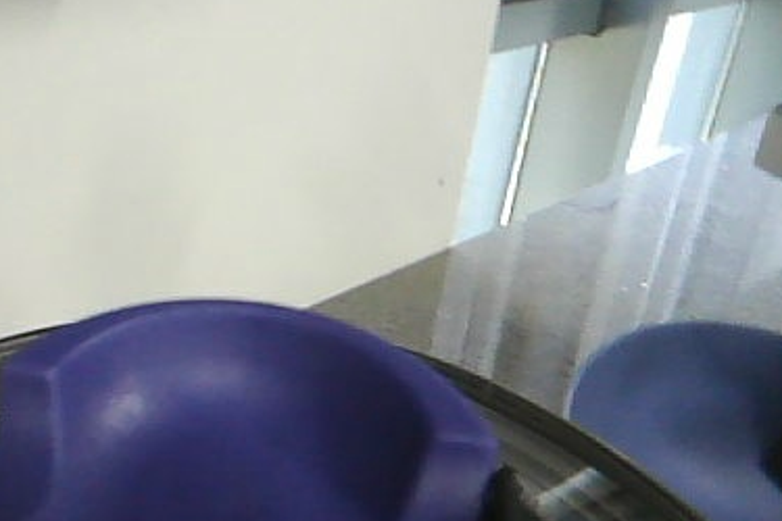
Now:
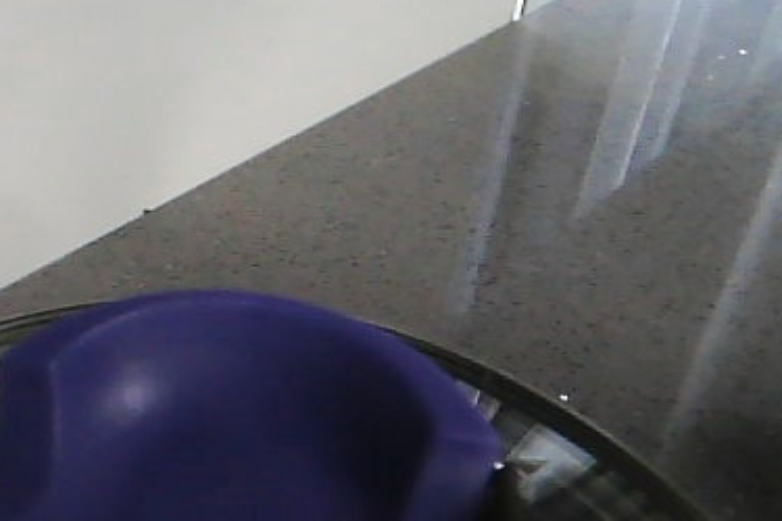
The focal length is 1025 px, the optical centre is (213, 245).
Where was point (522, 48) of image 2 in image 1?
[453, 271]
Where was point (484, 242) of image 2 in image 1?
hidden
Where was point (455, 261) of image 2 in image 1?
hidden
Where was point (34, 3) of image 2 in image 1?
[38, 223]
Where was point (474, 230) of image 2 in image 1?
hidden
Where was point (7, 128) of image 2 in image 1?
[10, 315]
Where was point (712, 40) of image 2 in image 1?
[620, 272]
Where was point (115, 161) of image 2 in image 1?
hidden
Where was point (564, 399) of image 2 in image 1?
out of view
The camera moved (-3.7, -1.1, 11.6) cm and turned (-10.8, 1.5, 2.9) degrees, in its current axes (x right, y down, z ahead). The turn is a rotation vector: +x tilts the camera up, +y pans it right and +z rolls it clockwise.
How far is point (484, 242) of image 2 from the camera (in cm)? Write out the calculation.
Same point in image 1: hidden, so can't triangulate
Estimated depth ≈ 48.7 cm
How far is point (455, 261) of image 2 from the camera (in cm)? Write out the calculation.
Same point in image 1: hidden, so can't triangulate
Estimated depth ≈ 47.4 cm
